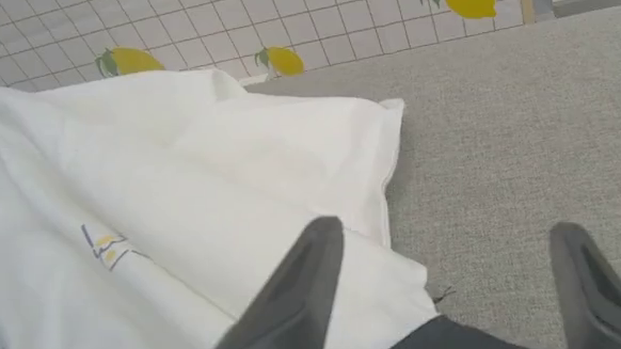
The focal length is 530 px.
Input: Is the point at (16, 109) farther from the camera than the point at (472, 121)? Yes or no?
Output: Yes.
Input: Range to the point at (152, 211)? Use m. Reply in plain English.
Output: It's 0.254m away.
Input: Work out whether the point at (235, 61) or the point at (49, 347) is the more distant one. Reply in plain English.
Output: The point at (235, 61) is further.
